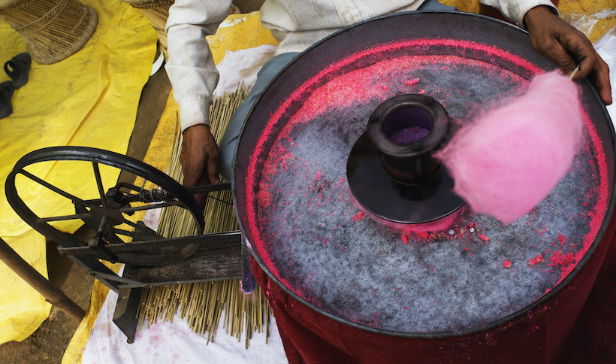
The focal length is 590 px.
Input: Measured from the camera, is the metal spoked wheel at (97, 201) farther than the pink cotton candy at (517, 150)?
Output: Yes
Input: Could you estimate how far pixel (405, 47) is from the camera?
Output: It's roughly 942 mm from the lens.
Input: camera to pixel (535, 106) distance pls
Output: 816 mm or so.
